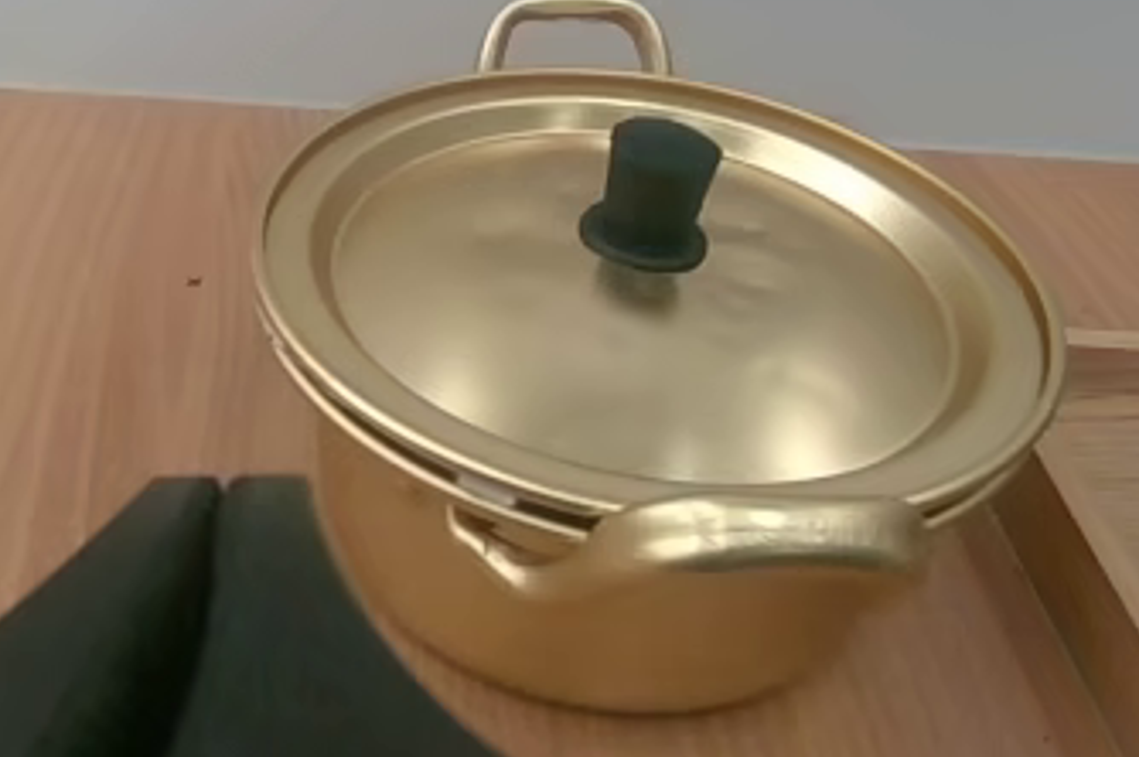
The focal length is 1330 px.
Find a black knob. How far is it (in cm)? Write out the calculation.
Pixel: (653, 196)
Edge pixels: (636, 271), (664, 117)
Size in pixels = √((664 − 636)² + (271 − 117)²) = 157 px
Real size ≈ 3.4 cm
Distance from the camera = focal length × real size ÷ size in pixels = 1330 × 3.4 ÷ 157 = 28.8 cm
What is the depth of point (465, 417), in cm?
25.1
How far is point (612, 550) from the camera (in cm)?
21.7
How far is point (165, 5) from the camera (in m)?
0.49
